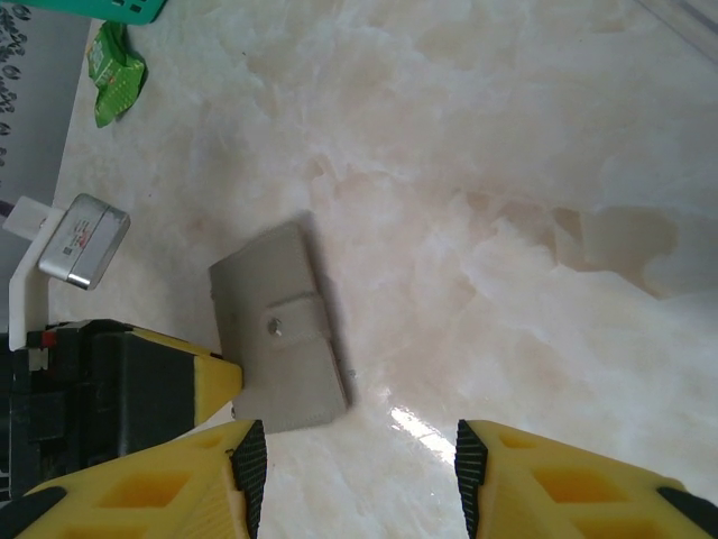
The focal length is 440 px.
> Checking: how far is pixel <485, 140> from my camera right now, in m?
around 0.184 meters
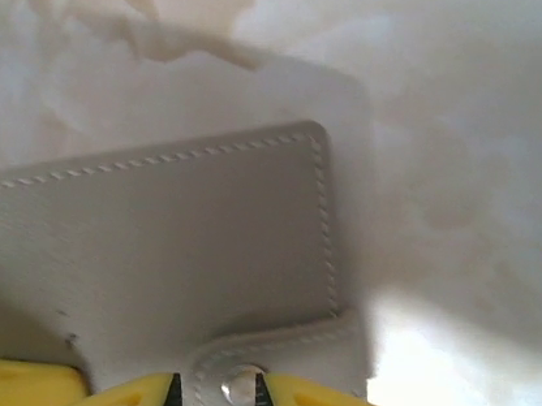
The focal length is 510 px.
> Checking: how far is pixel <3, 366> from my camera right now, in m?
around 0.097 meters
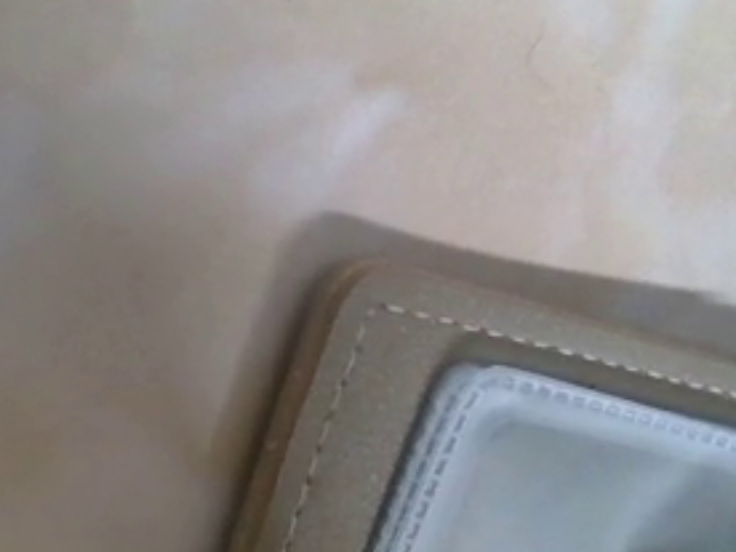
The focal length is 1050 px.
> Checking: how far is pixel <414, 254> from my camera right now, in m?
around 0.092 meters
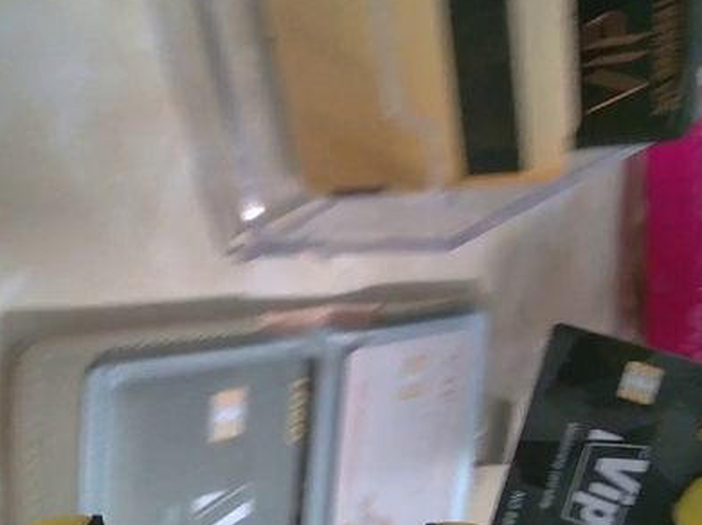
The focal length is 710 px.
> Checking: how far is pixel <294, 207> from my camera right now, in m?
around 0.170 meters
